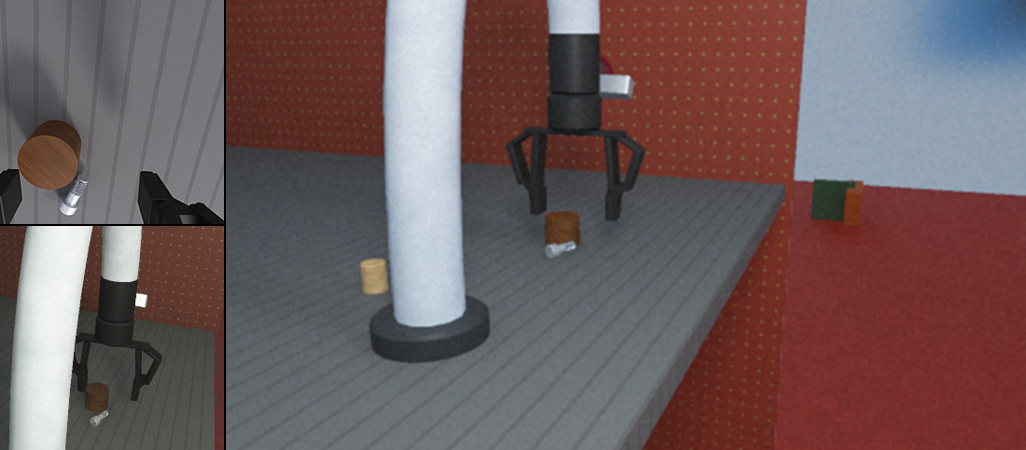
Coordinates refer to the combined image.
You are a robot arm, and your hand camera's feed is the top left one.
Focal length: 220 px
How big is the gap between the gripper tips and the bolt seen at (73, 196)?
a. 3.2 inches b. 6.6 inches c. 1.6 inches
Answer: c
